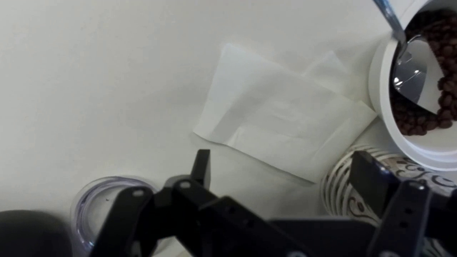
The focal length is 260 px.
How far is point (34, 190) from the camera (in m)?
0.21
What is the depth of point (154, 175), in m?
0.23
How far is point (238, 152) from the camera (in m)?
0.24
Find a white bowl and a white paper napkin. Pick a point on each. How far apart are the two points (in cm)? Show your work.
White bowl: at (430, 149), depth ≈ 22.8 cm
White paper napkin: at (273, 115), depth ≈ 24.2 cm
Difference across the image ≈ 13.7 cm
Depth difference = 24.2 − 22.8 = 1.4 cm
Distance = √(difference across the image² + depth difference²) = √(13.7² + 1.4²) = 13.8 cm
